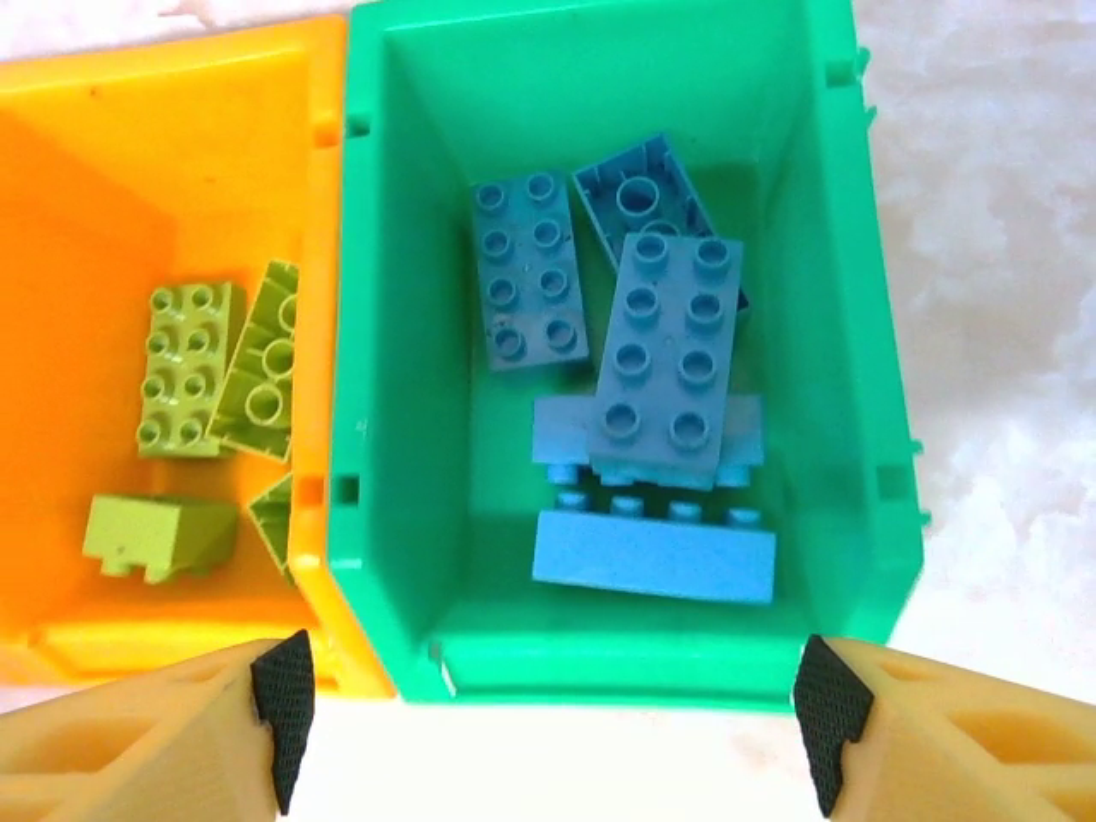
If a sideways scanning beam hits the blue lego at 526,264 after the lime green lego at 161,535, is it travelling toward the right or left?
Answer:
right
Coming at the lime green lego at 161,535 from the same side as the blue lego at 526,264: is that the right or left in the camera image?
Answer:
right
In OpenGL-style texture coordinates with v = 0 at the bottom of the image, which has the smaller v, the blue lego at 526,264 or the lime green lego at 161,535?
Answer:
the lime green lego
